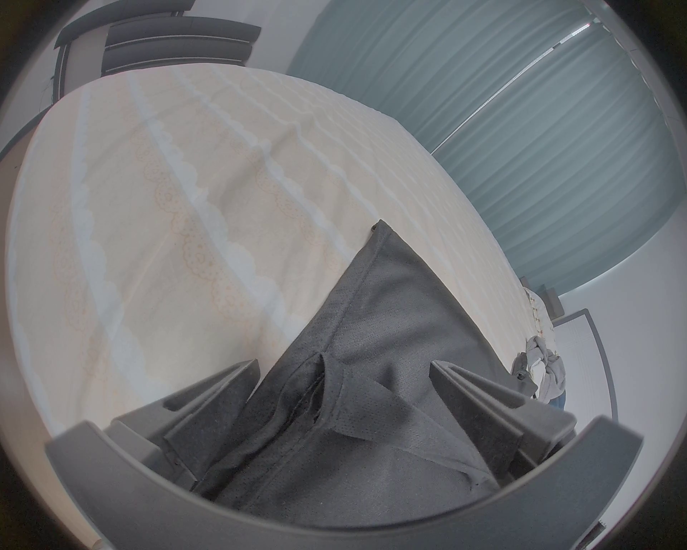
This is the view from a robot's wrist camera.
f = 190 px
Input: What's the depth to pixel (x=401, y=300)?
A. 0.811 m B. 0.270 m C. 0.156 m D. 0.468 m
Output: C
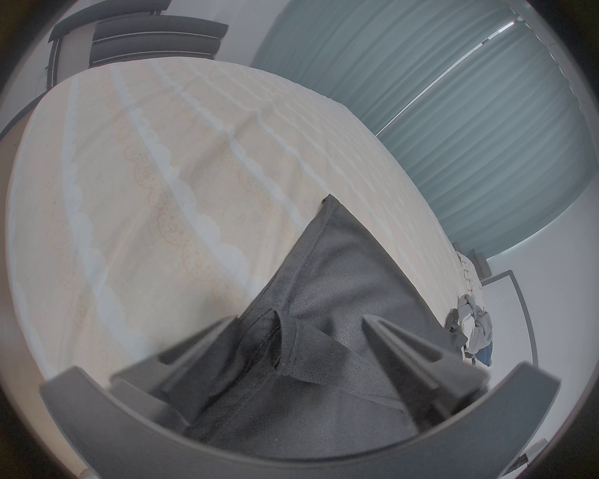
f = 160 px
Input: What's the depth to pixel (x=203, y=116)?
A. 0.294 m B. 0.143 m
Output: B
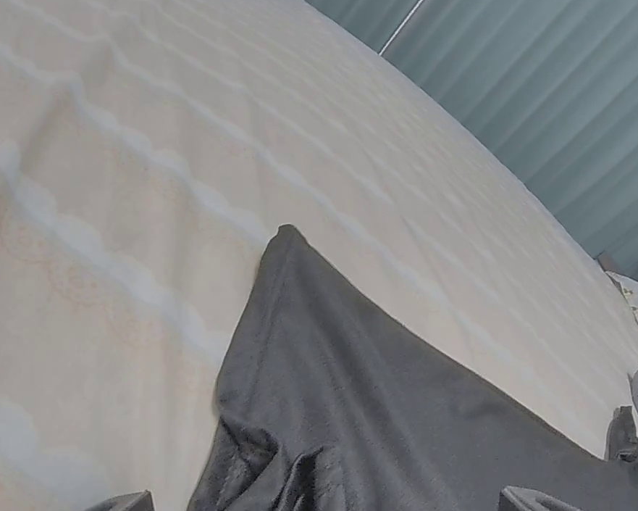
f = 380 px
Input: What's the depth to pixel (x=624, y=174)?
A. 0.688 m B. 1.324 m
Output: B
